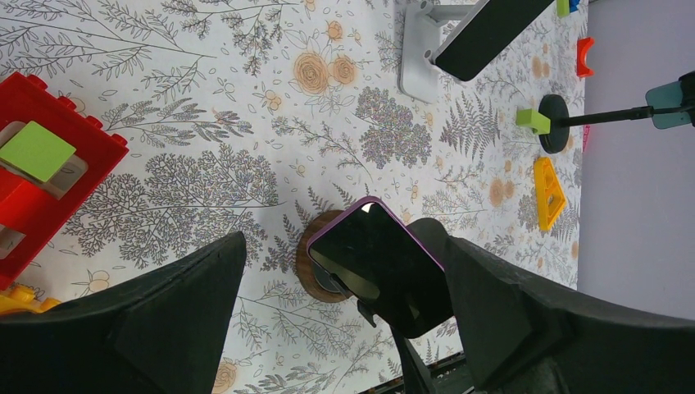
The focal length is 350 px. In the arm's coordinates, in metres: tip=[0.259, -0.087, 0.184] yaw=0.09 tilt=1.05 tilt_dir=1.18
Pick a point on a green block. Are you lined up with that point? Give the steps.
Green block: pixel (34, 152)
Going straight down, the gripper lands at: (211, 224)
Error right in the picture: about -0.107 m
Error up in the picture: about 0.046 m
Picture right, in the arm's axes = (cos(yaw), sin(yaw)) = (cos(0.09), sin(0.09)) = (0.996, 0.090)
Picture up, in the arm's axes = (-sin(yaw), cos(yaw)) = (-0.090, 0.996)
Move = error right * picture right + error up * picture up = -0.107 * (0.996, 0.090) + 0.046 * (-0.090, 0.996) = (-0.111, 0.036) m
Goal = tip + move = (0.259, -0.087) + (-0.111, 0.036) = (0.148, -0.051) m
Distance to move = sqrt((-0.111)^2 + 0.036^2) = 0.117 m
Lined up (within 0.02 m)? 0.117 >= 0.02, so no
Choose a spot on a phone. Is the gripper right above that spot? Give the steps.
Phone: pixel (365, 248)
Going straight down, the gripper lands at: (211, 224)
Error right in the picture: about 0.087 m
Error up in the picture: about -0.017 m
Picture right, in the arm's axes = (cos(yaw), sin(yaw)) = (cos(0.09), sin(0.09)) = (0.996, 0.090)
Picture up, in the arm's axes = (-sin(yaw), cos(yaw)) = (-0.090, 0.996)
Move = error right * picture right + error up * picture up = 0.087 * (0.996, 0.090) + (-0.017) * (-0.090, 0.996) = (0.088, -0.009) m
Goal = tip + move = (0.259, -0.087) + (0.088, -0.009) = (0.347, -0.096) m
Distance to move = sqrt(0.088^2 + (-0.009)^2) = 0.088 m
Lined up (within 0.02 m)? 0.088 >= 0.02, so no
